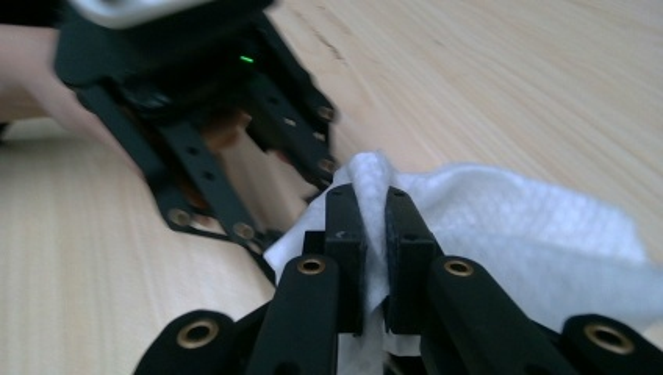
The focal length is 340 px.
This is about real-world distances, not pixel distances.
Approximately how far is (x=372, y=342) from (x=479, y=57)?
0.261m

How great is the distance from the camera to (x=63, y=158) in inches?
9.31

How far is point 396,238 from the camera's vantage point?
0.077 metres

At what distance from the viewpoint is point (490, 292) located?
61mm

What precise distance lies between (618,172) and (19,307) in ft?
1.130

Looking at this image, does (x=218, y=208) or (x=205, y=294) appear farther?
(x=205, y=294)

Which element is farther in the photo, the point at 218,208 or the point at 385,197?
the point at 218,208

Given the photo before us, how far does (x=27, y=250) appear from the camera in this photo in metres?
0.197

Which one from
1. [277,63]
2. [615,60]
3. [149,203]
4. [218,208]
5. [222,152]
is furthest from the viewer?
[615,60]

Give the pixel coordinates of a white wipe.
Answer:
(502, 227)

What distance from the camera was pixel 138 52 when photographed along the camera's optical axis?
0.106 m

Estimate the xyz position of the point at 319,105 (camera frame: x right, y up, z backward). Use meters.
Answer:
(-0.005, 0.038, -0.160)

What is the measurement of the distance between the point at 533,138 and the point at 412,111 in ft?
0.265

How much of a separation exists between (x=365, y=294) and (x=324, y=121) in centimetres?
9.8

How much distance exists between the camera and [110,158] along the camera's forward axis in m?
0.234

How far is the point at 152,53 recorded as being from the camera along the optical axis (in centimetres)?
10.8

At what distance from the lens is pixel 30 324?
0.566 feet

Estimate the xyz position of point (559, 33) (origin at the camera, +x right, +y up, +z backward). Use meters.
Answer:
(0.191, 0.129, -0.283)
